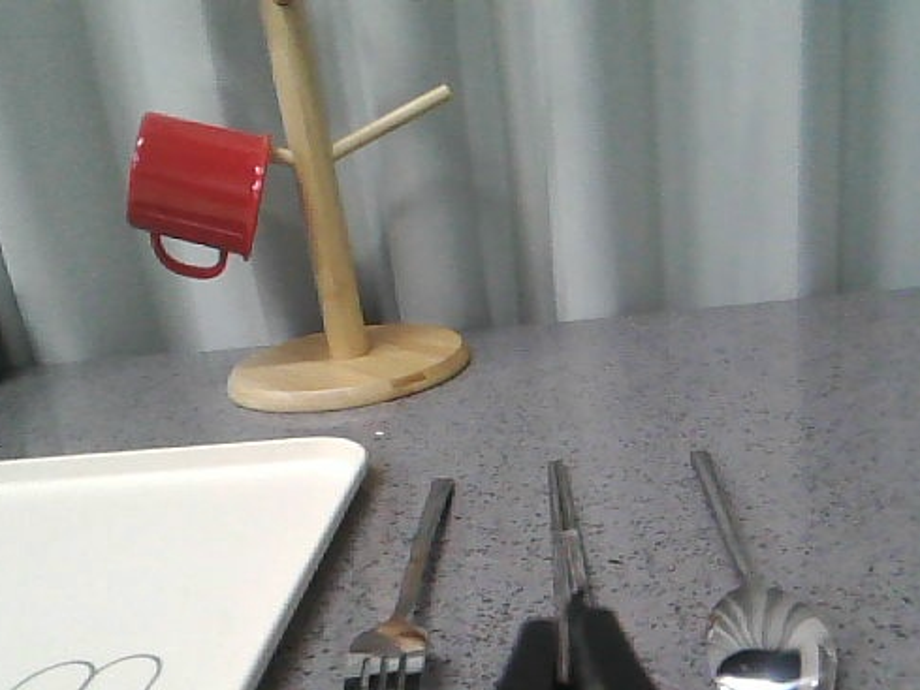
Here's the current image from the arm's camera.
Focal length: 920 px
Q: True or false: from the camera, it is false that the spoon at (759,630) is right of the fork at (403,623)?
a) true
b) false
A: b)
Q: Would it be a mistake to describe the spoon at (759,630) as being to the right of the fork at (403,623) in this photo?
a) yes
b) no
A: b)
